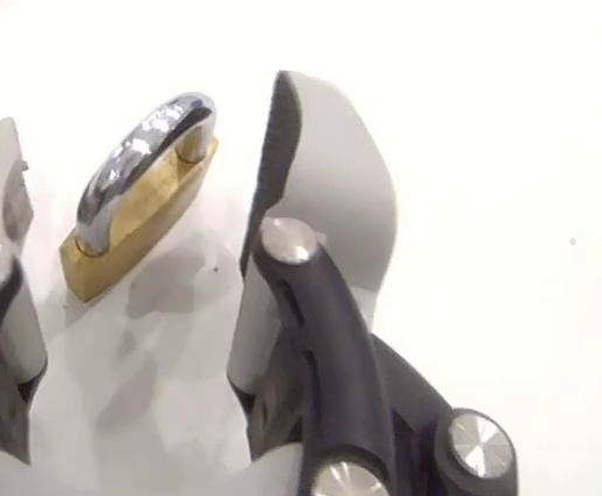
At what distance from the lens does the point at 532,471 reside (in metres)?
0.173

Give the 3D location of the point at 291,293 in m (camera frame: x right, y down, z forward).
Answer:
(-0.002, 0.006, 0.081)

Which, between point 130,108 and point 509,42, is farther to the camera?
point 509,42

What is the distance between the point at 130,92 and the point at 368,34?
8.8cm

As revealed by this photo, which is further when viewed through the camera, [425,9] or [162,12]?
[425,9]

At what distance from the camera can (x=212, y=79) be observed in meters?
0.175

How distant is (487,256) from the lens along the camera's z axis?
0.187 metres

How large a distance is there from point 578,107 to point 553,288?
0.068 meters

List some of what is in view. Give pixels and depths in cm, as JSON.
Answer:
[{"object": "small brass padlock", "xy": [136, 221], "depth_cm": 12.3}]

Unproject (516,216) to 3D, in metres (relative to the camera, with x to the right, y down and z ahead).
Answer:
(0.065, -0.010, 0.194)

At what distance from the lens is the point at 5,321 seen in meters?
0.077

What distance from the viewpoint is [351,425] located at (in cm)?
7.5

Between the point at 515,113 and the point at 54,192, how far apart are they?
0.155 m

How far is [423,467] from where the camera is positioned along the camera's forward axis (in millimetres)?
83

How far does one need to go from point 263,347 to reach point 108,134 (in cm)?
9.9

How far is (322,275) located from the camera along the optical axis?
82 mm

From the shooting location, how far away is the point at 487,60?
20.9cm

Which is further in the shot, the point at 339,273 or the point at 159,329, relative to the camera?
the point at 159,329
